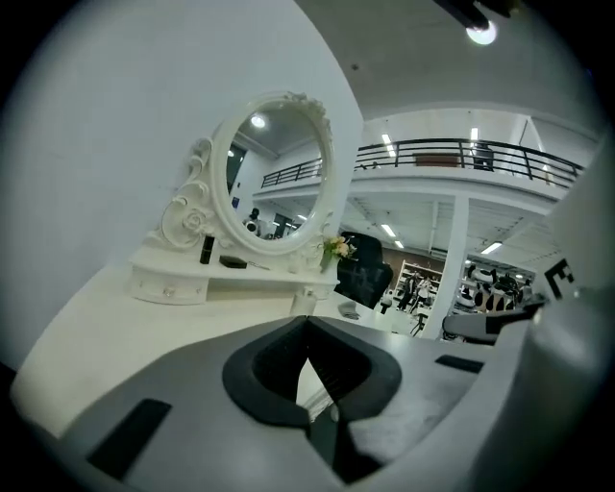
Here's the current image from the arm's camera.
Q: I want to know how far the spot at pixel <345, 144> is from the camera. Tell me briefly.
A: It's roughly 750 millimetres from the lens.
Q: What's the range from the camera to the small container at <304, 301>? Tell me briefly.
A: 383 millimetres from the camera.
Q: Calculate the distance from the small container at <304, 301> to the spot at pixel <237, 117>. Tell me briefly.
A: I'd say 587 millimetres.
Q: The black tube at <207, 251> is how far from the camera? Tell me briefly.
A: Around 325 millimetres.
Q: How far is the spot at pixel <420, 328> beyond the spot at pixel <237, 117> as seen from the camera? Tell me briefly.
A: 2182 millimetres behind.
